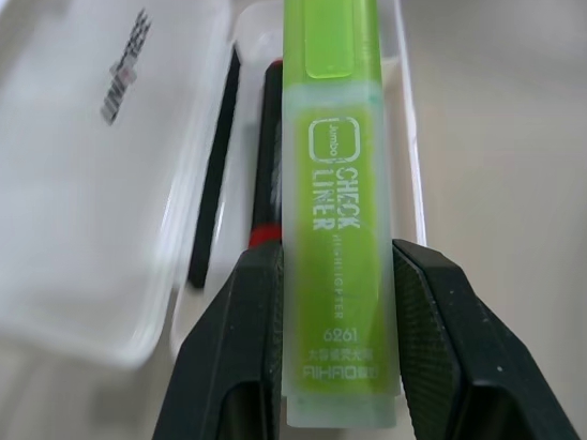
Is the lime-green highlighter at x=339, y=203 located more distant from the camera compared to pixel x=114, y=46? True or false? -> False
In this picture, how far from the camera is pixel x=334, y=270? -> 3.6in
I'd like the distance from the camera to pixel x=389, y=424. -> 3.4in
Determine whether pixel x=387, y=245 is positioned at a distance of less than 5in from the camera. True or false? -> True
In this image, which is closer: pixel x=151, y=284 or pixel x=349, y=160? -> Pixel x=349, y=160
